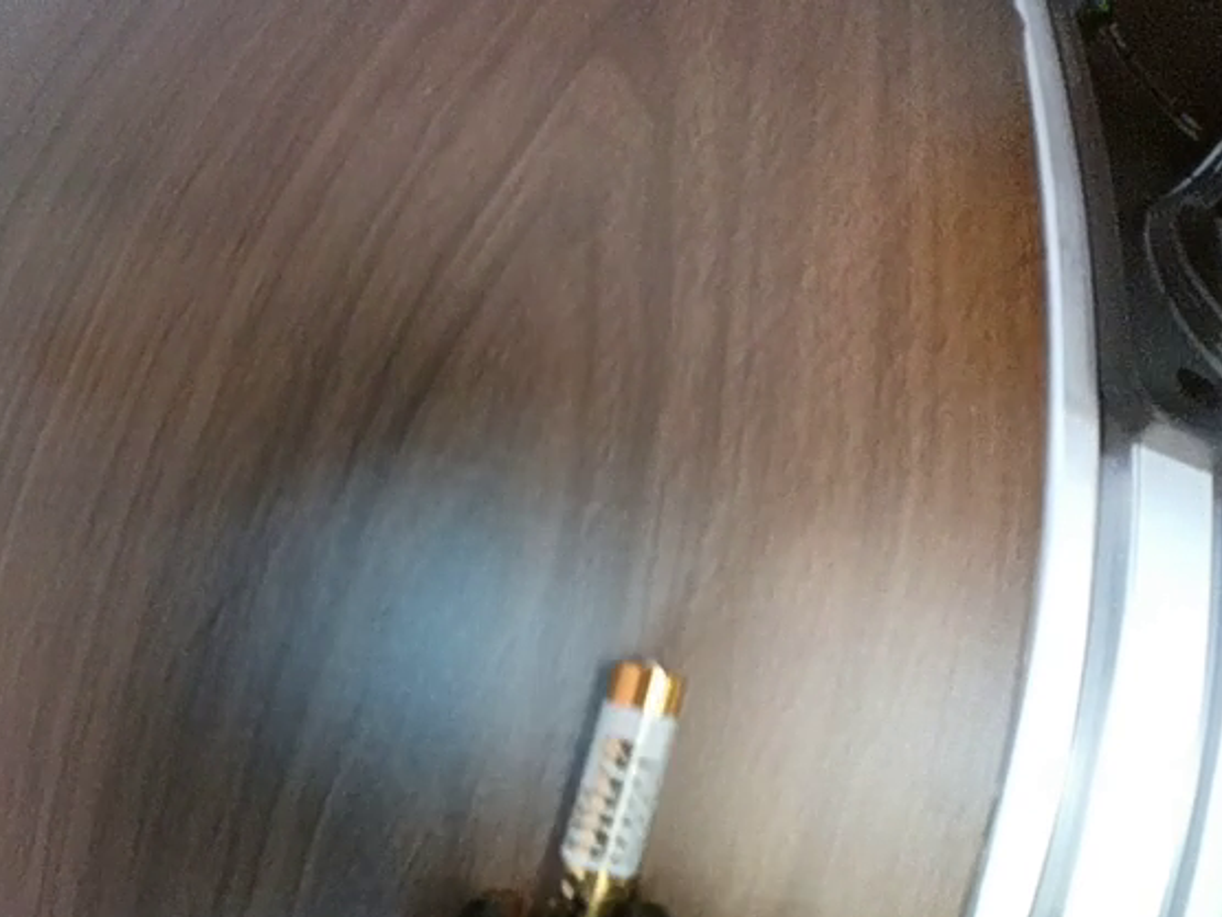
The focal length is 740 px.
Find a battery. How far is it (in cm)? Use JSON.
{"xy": [612, 814], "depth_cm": 9.4}
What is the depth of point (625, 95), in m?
0.121
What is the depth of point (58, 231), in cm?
12.7
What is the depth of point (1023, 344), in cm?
10.6
